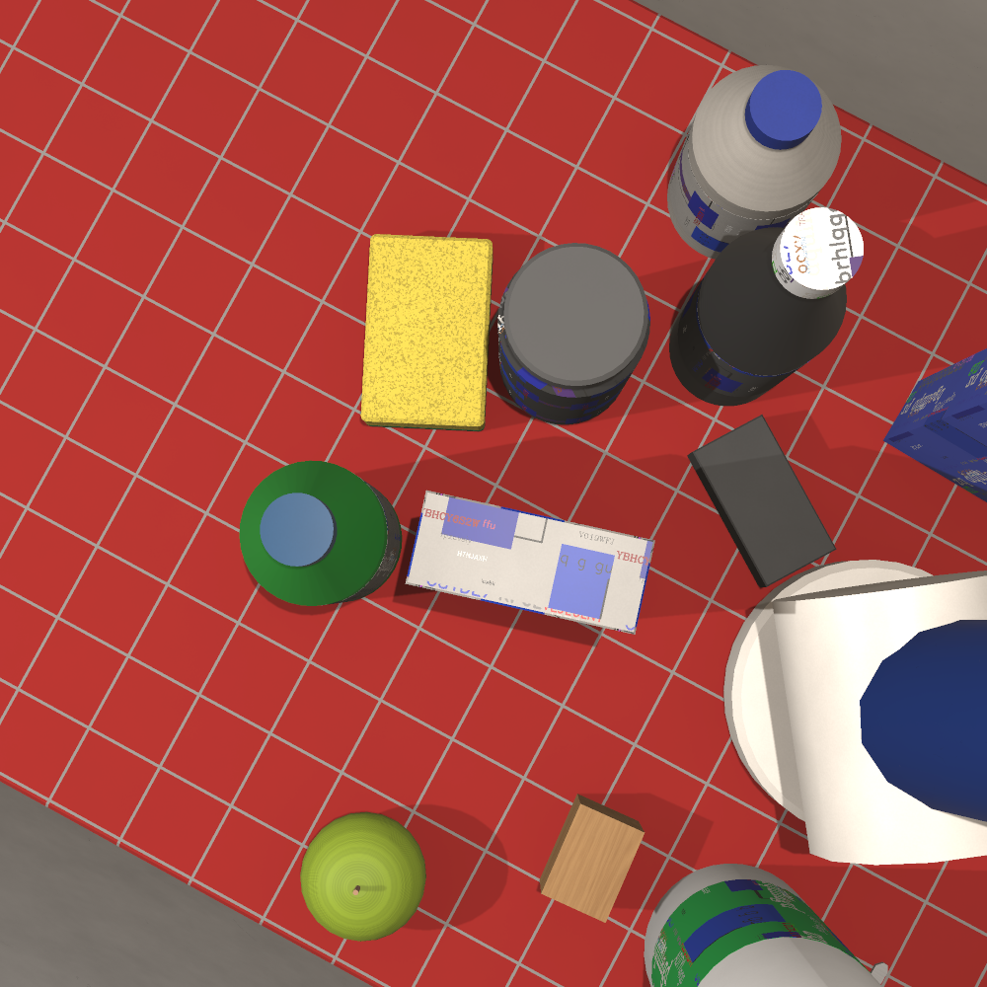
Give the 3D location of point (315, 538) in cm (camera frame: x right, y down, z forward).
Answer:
(-7.2, 1.8, 60.7)

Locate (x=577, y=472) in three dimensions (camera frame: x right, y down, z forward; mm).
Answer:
(43, -11, 763)

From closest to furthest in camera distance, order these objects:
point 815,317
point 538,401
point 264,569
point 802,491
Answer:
point 815,317, point 264,569, point 538,401, point 802,491

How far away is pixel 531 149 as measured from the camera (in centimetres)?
77.3

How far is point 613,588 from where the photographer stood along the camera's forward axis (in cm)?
58.3

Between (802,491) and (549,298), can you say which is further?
(802,491)

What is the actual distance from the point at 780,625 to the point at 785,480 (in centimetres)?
10.5

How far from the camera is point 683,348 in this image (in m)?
0.713

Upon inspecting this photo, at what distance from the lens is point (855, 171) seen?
0.771 meters

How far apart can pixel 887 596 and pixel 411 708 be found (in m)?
0.259

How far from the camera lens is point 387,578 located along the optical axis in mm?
755

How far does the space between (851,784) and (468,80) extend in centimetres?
40.3

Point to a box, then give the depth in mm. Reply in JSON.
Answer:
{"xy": [761, 501], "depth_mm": 737}

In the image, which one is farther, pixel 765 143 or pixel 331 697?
pixel 331 697

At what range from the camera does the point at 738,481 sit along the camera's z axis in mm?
738

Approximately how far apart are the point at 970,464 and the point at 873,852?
7.76 inches

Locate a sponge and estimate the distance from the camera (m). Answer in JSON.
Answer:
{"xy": [427, 333], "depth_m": 0.740}

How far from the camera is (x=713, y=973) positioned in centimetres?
59.0

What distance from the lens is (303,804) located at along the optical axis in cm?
75.5
